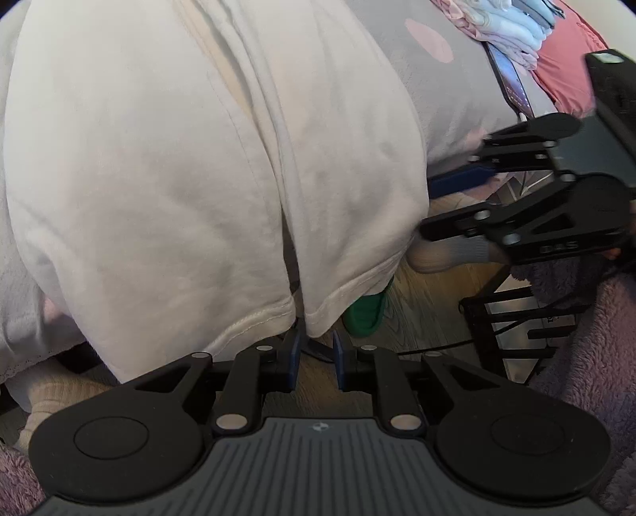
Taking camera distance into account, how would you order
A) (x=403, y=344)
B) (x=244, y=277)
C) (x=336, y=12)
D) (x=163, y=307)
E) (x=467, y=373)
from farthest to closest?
(x=403, y=344) → (x=336, y=12) → (x=244, y=277) → (x=163, y=307) → (x=467, y=373)

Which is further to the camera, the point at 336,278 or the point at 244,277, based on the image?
the point at 336,278

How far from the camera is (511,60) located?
0.33 metres

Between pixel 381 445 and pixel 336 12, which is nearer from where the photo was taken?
pixel 381 445

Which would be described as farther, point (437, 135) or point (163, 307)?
point (437, 135)

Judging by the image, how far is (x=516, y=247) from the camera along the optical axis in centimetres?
13.9

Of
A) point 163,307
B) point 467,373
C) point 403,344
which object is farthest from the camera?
point 403,344

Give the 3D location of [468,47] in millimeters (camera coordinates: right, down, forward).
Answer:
(187, -276, 265)

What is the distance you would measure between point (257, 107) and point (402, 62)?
0.481 ft

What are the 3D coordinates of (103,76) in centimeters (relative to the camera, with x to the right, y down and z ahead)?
(-9.8, -8.4, 8.5)

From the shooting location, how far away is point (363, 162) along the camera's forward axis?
6.03 inches

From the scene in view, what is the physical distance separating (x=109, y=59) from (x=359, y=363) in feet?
0.58

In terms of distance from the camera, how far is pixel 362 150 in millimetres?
151

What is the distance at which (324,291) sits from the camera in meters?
0.15

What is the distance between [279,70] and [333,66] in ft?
0.12

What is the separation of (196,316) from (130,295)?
29 mm

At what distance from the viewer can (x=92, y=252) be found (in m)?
0.08

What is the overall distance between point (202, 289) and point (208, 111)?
0.08 m

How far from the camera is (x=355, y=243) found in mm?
165

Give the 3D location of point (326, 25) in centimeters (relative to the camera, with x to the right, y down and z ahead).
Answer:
(0.3, -16.1, 15.2)

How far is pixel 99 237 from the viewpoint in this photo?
8.3 centimetres

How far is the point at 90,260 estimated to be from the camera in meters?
0.08
